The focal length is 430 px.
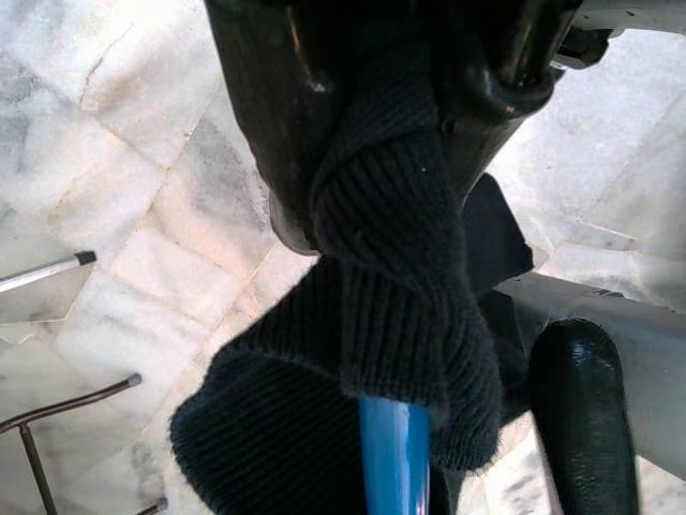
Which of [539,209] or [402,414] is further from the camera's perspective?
[539,209]

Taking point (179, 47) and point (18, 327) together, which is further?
point (18, 327)

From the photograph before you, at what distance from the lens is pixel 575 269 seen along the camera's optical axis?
836 millimetres

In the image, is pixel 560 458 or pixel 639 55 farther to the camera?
pixel 639 55

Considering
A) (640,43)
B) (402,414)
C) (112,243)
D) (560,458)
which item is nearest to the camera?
(402,414)

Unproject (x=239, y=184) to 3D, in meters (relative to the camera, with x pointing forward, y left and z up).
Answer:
(0.819, 0.196, 0.157)

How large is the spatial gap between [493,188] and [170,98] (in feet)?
2.465

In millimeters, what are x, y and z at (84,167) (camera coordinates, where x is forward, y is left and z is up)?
(821, 496, 189)

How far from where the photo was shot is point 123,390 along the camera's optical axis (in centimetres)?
96.3

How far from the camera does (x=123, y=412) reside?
103.3cm

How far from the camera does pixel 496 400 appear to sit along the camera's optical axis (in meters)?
0.072

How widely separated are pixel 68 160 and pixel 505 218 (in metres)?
0.889

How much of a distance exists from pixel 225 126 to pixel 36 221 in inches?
17.41

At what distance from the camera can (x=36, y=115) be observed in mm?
790

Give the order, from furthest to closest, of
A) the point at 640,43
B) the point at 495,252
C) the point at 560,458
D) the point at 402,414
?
the point at 640,43 > the point at 495,252 > the point at 560,458 > the point at 402,414

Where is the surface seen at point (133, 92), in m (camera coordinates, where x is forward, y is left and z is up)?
(0.770, 0.377, 0.312)

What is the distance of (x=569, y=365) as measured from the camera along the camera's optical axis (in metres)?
0.108

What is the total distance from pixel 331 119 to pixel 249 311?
87.8cm

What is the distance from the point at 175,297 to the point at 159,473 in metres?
0.525

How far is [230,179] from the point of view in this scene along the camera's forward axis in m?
0.817

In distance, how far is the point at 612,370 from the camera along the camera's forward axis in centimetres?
10.4

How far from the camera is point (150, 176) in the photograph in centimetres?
82.1

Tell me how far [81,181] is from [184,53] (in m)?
0.322
